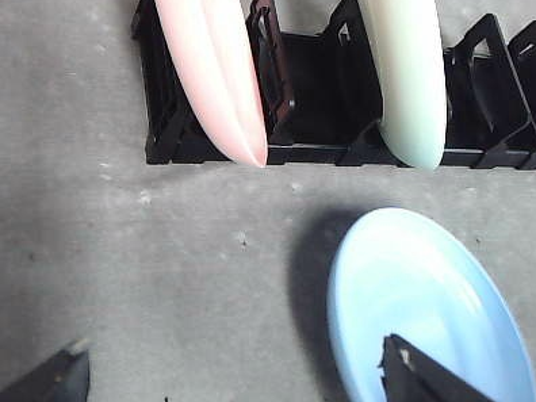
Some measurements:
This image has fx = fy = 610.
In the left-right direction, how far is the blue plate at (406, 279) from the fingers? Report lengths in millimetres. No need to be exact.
129mm to the right
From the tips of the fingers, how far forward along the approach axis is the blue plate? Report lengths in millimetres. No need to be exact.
319mm
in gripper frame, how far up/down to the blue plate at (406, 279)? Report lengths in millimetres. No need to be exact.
145mm down
